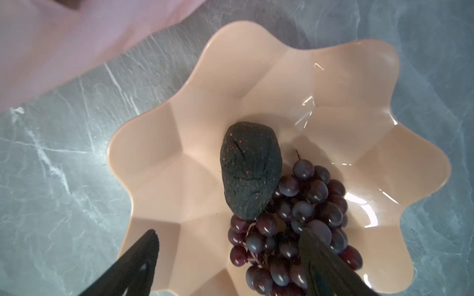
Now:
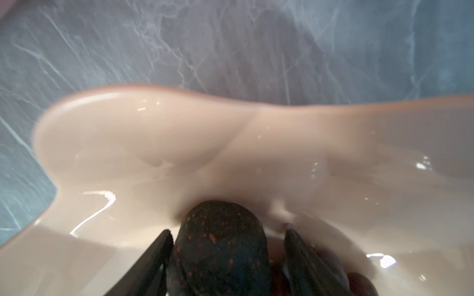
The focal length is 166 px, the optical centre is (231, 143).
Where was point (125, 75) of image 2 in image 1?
[195, 44]
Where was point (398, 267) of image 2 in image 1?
[355, 169]
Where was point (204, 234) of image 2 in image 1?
[249, 126]
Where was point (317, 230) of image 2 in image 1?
[308, 149]
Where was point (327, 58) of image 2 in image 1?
[313, 47]
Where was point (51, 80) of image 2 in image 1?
[147, 43]
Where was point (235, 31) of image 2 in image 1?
[263, 26]
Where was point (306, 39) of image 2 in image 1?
[302, 34]
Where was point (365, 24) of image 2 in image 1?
[333, 30]
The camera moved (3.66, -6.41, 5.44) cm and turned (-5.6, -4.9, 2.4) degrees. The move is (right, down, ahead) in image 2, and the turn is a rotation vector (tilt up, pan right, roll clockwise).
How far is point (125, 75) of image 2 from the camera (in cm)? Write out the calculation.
Match in image 1: (195, 44)
Lens distortion: small, but non-square pixels can throw off triangulation
Estimated depth ≈ 9.5 cm
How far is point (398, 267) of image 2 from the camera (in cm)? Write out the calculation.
Match in image 1: (355, 169)
Lens distortion: small, but non-square pixels can throw off triangulation
Estimated depth ≈ 9.6 cm
